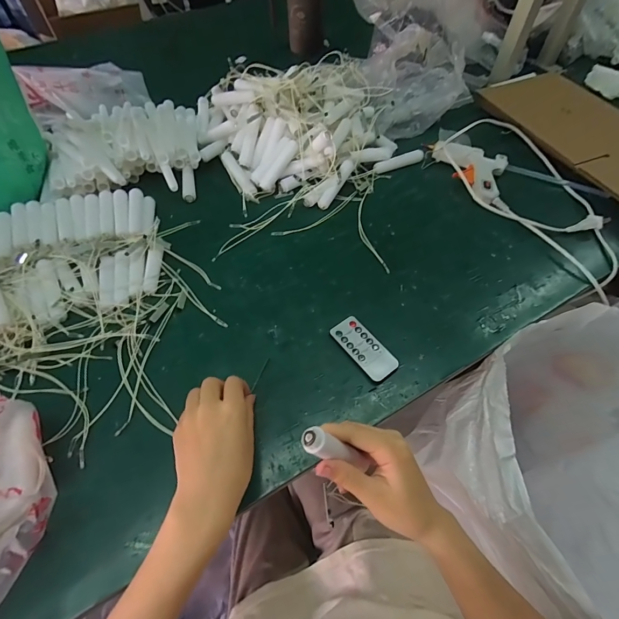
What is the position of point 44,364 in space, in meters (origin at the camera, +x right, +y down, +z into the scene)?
(-0.305, 0.063, 0.408)

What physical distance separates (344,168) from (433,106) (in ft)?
0.825

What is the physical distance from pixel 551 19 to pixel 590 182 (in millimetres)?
528

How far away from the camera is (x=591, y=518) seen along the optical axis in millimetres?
494

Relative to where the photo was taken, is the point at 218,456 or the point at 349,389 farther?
the point at 349,389

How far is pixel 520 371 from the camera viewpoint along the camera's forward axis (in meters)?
0.680

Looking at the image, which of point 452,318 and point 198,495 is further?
point 452,318

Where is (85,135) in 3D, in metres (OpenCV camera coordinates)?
(-0.360, -0.280, 0.568)

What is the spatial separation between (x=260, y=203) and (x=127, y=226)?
0.642 feet

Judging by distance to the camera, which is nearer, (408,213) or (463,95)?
(408,213)

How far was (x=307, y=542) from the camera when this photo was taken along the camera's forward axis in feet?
1.870

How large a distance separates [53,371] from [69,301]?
0.295 feet

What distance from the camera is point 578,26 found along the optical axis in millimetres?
809

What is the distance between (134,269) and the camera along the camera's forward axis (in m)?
0.476

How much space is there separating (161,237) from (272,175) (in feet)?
0.643

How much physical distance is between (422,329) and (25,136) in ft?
2.084

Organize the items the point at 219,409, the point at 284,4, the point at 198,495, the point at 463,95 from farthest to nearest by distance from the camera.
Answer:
the point at 284,4 → the point at 463,95 → the point at 219,409 → the point at 198,495

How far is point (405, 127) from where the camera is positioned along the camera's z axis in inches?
26.42

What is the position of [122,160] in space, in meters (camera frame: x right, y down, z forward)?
(-0.298, -0.239, 0.565)

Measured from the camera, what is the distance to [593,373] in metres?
0.588

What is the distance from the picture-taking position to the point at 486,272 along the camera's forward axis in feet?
1.572

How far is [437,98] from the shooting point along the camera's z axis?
648mm

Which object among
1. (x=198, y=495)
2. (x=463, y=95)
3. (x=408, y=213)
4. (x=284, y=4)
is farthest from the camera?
(x=284, y=4)
